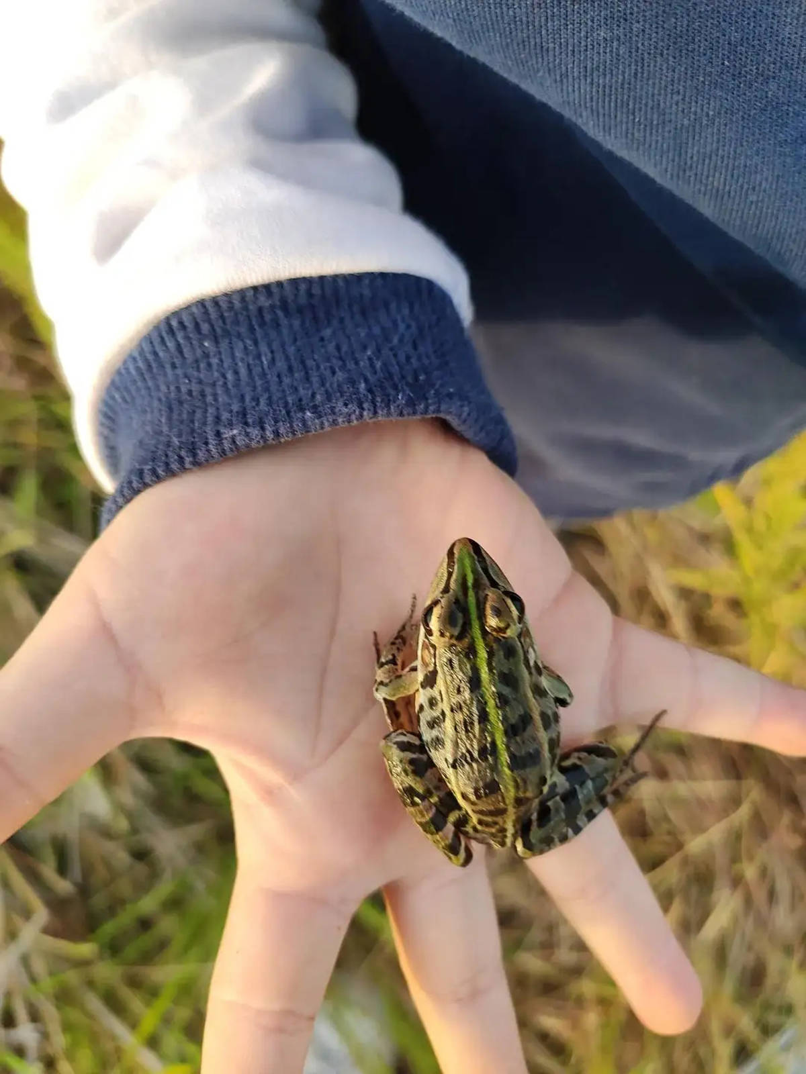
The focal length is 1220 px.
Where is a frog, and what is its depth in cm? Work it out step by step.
Pixel: (486, 721)
Opposite edges: (434, 576), (544, 850)
Apparent span = √((544 - 434)² + (850 - 576)²) = 295 px
Real span ≈ 5.3 cm
Distance from the camera = focal length × real span / apparent span = 1220 × 5.3 / 295 = 21.9 cm
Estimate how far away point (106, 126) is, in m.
0.19
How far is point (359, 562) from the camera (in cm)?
20.4
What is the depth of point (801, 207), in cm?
18.7
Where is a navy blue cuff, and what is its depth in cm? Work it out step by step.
Pixel: (293, 376)
Opposite edges: (99, 411), (470, 344)
Apparent span = √((470 - 99)² + (411 - 344)²) = 377 px
Real span ≈ 5.8 cm
Distance from the camera = focal length × real span / apparent span = 1220 × 5.8 / 377 = 18.8 cm
